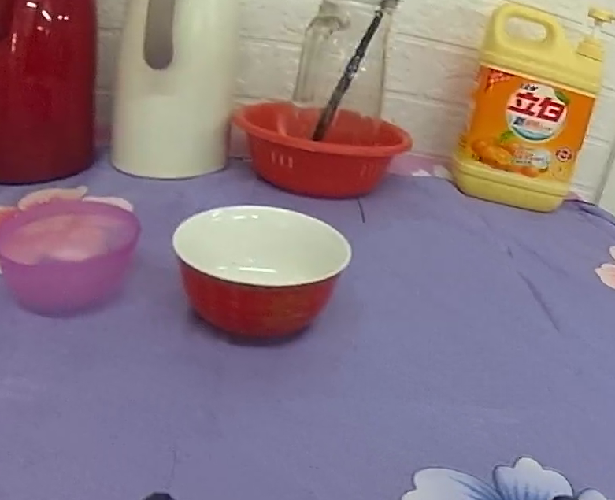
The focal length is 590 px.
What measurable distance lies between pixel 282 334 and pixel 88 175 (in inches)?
13.36

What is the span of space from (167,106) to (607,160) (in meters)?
0.603

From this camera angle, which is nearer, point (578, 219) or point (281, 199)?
point (281, 199)

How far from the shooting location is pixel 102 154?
64.1 centimetres

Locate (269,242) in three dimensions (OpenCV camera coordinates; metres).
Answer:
(-0.026, -0.006, 0.405)

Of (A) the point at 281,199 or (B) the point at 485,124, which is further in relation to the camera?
(B) the point at 485,124

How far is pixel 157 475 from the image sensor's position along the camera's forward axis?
25.1 centimetres

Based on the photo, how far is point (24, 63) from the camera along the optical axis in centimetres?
51.5

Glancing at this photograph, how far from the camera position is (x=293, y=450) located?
0.277 meters

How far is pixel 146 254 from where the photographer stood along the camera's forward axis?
435 mm

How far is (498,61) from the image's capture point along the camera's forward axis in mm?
608

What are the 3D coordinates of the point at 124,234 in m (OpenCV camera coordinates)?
(-0.124, -0.014, 0.388)

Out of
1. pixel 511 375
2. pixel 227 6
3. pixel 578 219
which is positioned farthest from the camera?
pixel 578 219

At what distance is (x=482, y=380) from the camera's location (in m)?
0.351

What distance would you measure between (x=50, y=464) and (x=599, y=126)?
0.778 meters

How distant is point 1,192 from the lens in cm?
51.8

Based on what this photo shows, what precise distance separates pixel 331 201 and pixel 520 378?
286 mm

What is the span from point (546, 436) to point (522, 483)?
46 millimetres

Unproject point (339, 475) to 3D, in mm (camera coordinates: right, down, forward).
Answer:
(15, 107, 267)

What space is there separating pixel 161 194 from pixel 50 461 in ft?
1.060

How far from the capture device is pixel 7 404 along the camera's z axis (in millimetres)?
275

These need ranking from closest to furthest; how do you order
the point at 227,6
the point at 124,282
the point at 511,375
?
the point at 511,375, the point at 124,282, the point at 227,6

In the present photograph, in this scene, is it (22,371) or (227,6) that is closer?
(22,371)
